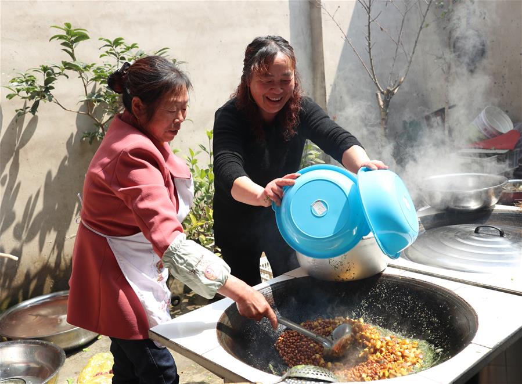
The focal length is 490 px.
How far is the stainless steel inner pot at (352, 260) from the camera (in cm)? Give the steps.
Edge pixels: (305, 271), (382, 251)
Actual span ≈ 33.1 cm
Span in pixels = √((382 - 305)² + (271 - 251)²) = 80 px
Distance = focal length × actual span / span in pixels = 490 × 33.1 / 80 = 202.7 cm
